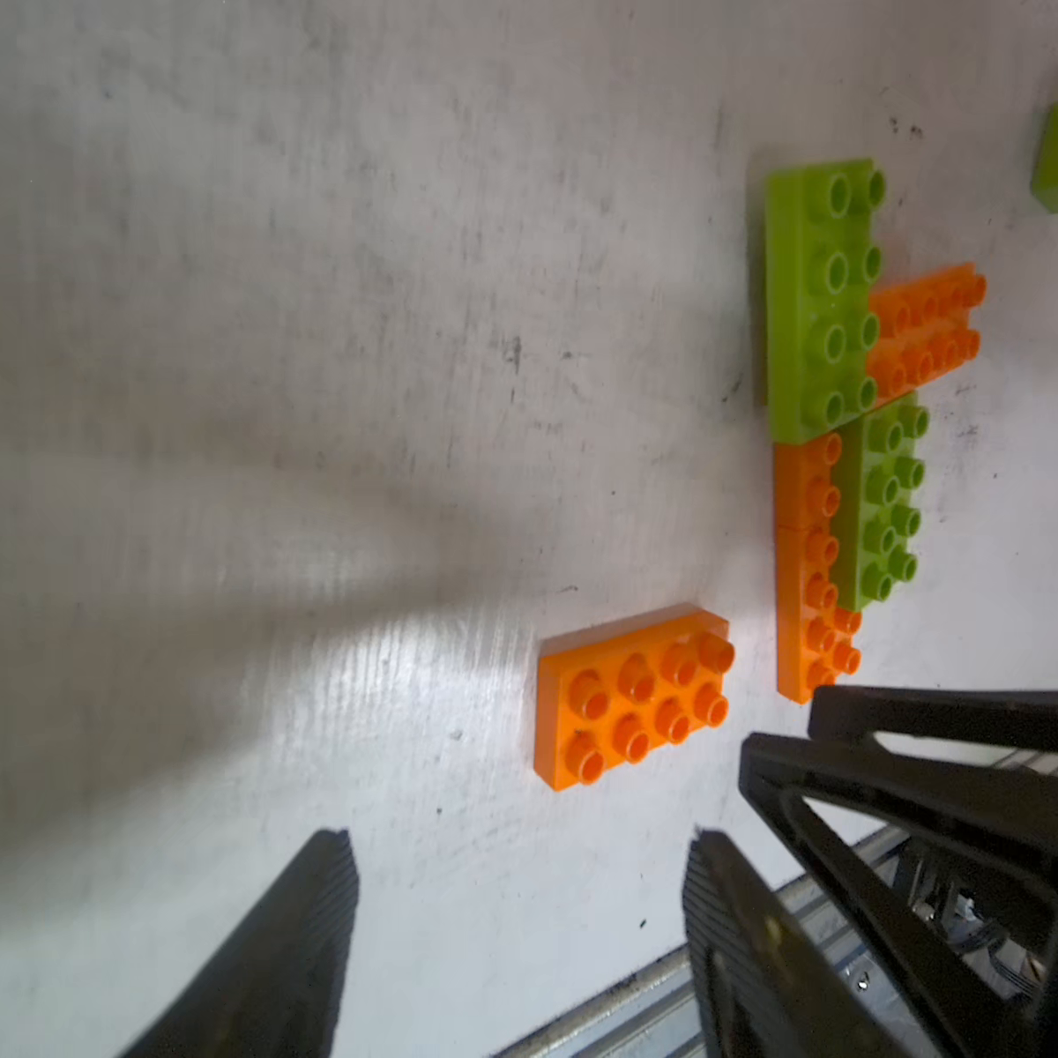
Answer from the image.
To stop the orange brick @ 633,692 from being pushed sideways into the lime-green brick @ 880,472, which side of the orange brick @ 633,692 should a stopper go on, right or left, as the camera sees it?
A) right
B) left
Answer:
A
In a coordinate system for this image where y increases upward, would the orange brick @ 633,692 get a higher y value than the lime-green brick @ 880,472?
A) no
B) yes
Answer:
A
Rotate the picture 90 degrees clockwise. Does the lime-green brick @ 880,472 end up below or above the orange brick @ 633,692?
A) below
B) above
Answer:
A
